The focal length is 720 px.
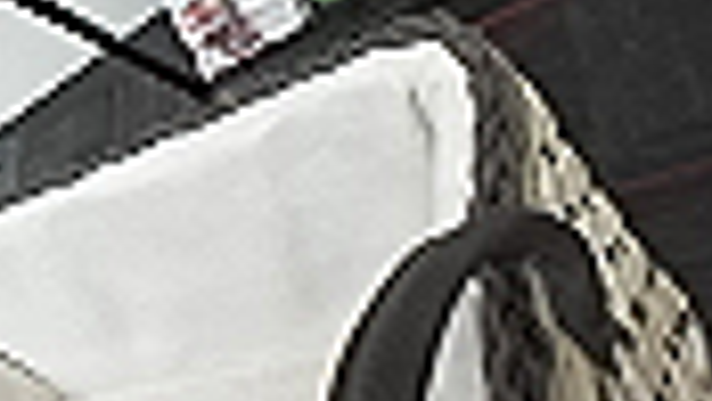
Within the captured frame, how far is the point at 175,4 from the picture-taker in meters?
0.988

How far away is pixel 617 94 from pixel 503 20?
0.208 m

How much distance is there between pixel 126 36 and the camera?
1507 mm

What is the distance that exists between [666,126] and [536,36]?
0.713 ft

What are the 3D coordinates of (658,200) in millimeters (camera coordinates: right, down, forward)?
(318, -2, 845)

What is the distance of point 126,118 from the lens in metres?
1.564

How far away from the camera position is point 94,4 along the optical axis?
55.74 inches

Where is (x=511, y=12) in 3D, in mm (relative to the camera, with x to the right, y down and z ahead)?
(208, -260, 1032)

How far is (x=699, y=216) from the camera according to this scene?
81.5 centimetres

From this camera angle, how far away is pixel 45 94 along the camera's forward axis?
1640mm

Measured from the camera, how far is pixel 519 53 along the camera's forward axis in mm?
1003

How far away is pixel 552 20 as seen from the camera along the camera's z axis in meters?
0.991

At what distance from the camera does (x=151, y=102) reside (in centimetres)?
152.3

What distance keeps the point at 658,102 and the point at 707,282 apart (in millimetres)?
209

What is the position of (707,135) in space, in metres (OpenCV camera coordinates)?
(0.363, -0.071, 0.834)
